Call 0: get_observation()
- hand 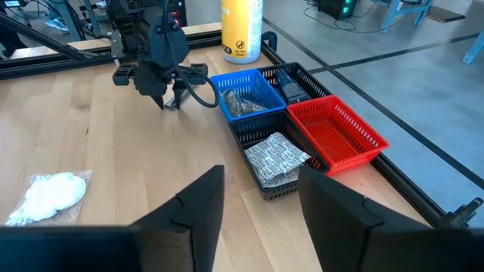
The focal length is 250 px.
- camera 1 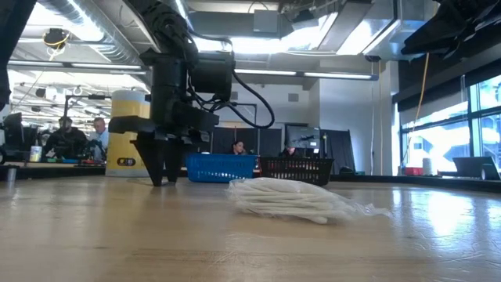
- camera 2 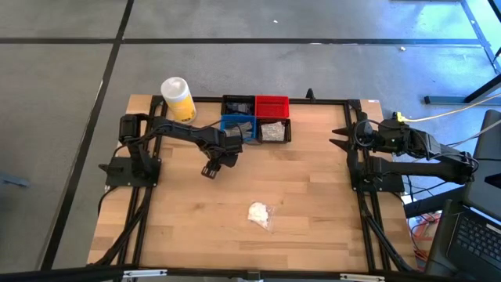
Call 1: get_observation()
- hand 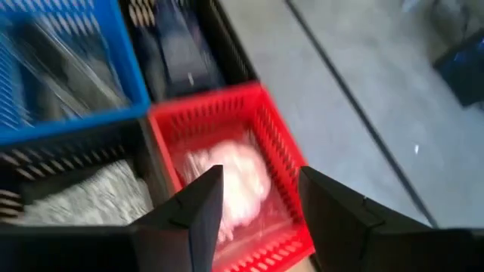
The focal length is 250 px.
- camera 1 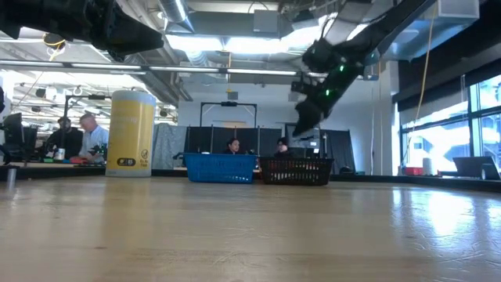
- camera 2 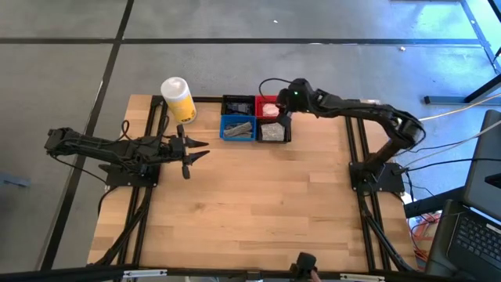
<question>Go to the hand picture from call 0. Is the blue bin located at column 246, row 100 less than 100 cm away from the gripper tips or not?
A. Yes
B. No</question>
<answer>A</answer>
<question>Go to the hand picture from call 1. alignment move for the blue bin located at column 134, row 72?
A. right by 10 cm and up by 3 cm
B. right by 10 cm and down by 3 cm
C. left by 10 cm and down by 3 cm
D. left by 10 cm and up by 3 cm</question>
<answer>D</answer>
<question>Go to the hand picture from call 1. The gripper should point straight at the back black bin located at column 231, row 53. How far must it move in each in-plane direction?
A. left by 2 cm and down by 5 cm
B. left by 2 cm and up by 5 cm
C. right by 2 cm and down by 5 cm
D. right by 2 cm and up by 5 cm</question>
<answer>B</answer>
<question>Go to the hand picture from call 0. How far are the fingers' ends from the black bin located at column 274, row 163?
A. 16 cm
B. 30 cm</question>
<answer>B</answer>
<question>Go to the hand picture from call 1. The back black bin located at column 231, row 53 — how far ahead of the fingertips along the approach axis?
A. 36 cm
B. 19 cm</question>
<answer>B</answer>
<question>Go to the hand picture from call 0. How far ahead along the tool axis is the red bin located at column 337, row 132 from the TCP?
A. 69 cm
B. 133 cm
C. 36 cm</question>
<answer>C</answer>
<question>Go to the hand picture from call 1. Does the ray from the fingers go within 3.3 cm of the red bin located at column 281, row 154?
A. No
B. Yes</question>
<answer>A</answer>
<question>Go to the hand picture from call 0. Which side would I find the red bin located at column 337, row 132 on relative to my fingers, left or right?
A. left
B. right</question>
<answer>B</answer>
